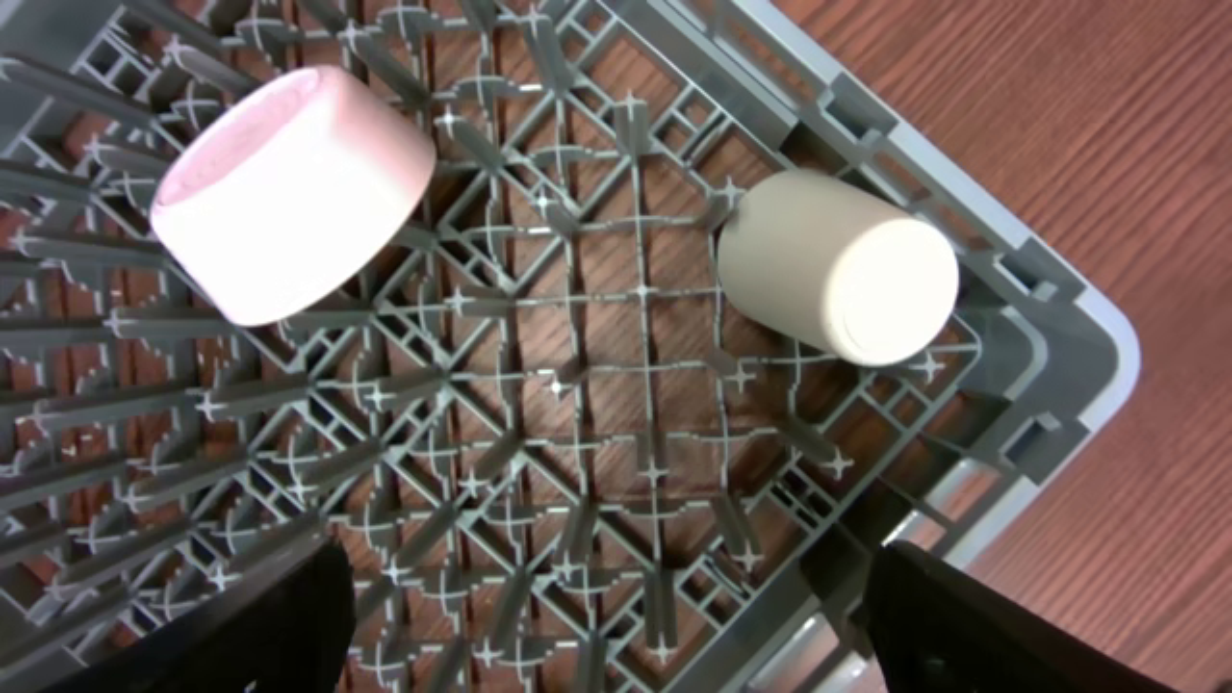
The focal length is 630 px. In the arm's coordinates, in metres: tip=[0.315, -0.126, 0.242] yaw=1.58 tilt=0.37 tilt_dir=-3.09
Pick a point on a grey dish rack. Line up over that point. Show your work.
Grey dish rack: pixel (322, 395)
Spot straight below the gripper: (619, 383)
Error right in the image ≈ -0.162 m
Error up in the image ≈ -0.008 m
Image right, in the arm's axes = (cos(yaw), sin(yaw)) = (cos(1.58), sin(1.58)) = (-0.009, 1.000)
Image up, in the arm's axes = (-sin(yaw), cos(yaw)) = (-1.000, -0.009)
Move = error right × image right + error up × image up = -0.162 × (-0.009, 1.000) + (-0.008) × (-1.000, -0.009) = (0.009, -0.162) m
New position = tip + move = (0.315, -0.126) + (0.009, -0.162) = (0.324, -0.288) m
Distance to move = √(0.009² + (-0.162)²) = 0.162 m
Lined up before moving (within 0.02 m)? 0.162 ≥ 0.02, so no
